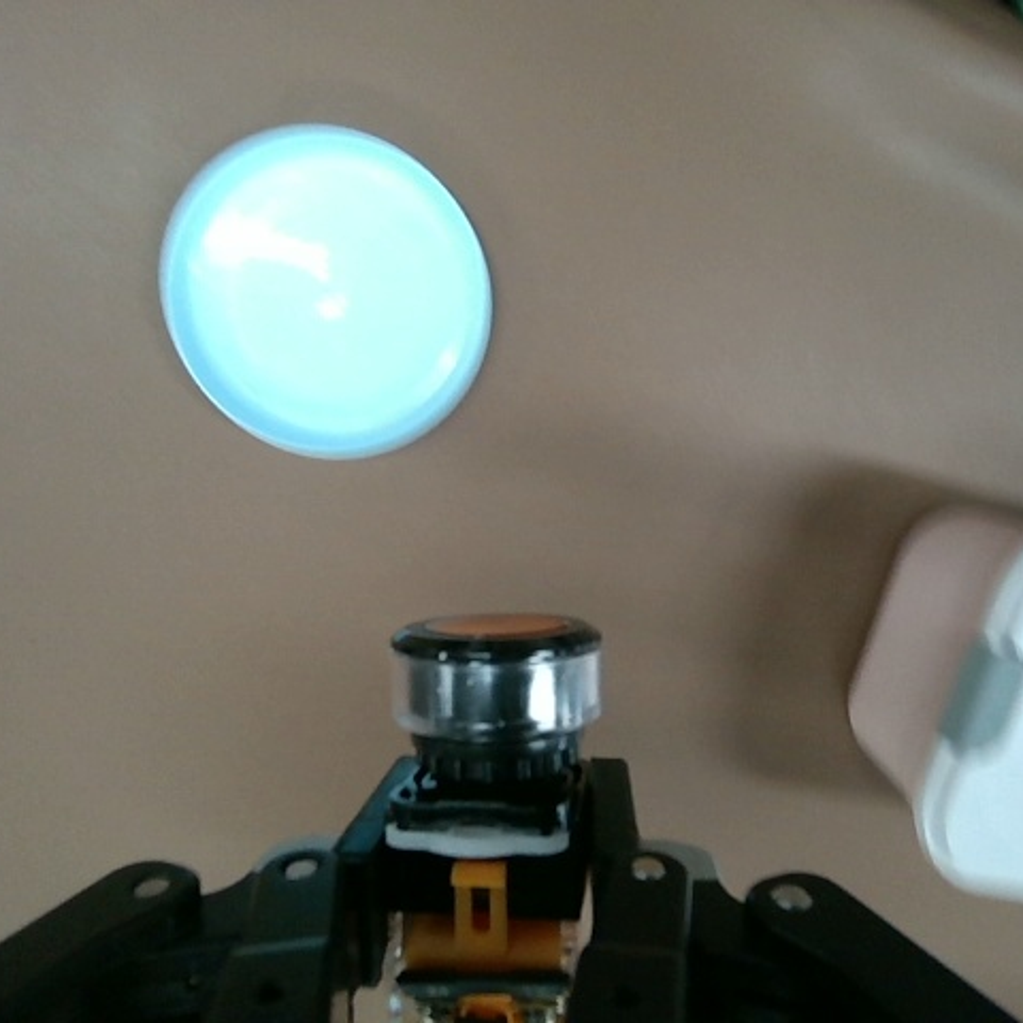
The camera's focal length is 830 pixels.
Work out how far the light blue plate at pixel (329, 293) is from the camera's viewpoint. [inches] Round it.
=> Approximately 20 in.
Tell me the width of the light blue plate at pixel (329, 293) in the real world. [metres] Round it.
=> Approximately 0.19 m.
